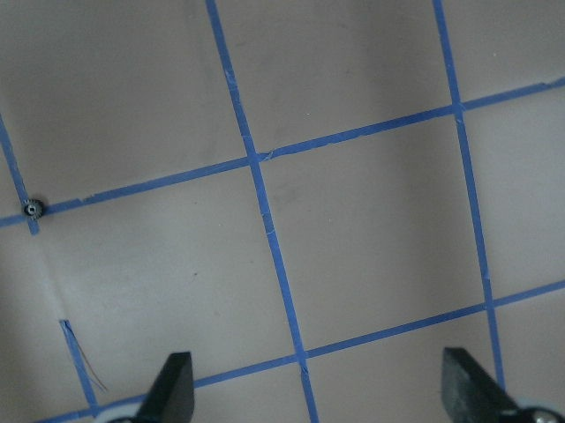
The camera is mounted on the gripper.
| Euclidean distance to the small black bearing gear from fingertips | 393 millimeters |
